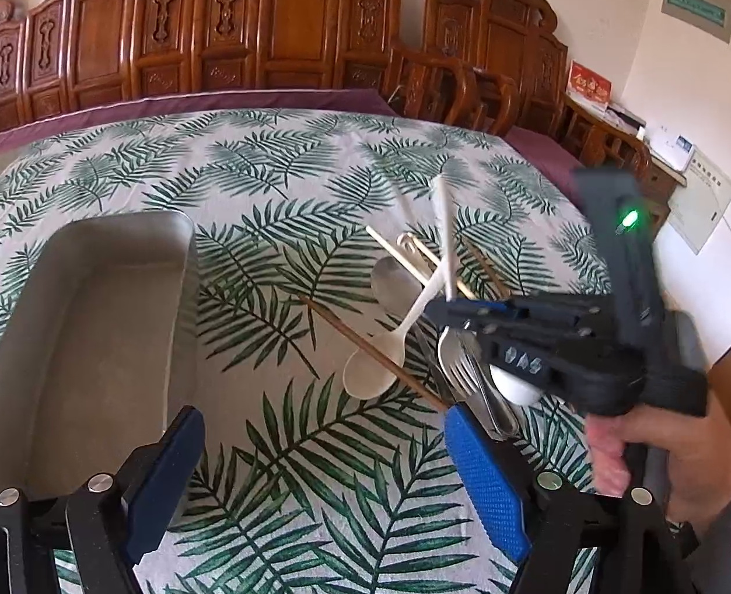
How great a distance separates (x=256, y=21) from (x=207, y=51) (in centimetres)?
19.2

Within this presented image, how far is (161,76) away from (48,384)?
46.52 inches

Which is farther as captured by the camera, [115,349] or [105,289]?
[105,289]

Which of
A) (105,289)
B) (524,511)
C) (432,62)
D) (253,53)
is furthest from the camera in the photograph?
(253,53)

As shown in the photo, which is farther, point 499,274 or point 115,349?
point 499,274

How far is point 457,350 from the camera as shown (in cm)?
25.4

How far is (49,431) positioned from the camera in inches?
5.76

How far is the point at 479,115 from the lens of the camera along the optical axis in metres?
0.843

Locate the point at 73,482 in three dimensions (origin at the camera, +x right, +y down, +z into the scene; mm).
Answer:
(-165, 106, 133)

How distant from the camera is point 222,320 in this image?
9.35 inches

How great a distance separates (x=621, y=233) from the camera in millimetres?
112

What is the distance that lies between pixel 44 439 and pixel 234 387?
137 mm

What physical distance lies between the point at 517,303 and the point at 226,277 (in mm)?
214

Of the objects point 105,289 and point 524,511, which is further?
point 105,289

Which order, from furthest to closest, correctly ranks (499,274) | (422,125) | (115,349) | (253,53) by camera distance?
(253,53)
(422,125)
(499,274)
(115,349)

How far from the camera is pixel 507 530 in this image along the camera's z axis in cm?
6.9

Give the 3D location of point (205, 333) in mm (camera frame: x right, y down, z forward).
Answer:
(-109, 24, 227)

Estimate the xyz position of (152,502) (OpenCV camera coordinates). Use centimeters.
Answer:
(-5.2, 5.1, 6.7)

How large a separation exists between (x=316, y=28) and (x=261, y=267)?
3.647ft

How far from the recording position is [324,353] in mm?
237

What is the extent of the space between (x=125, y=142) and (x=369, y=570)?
58.7cm

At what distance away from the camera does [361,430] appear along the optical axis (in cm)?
20.4

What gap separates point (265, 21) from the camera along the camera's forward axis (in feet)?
2.936
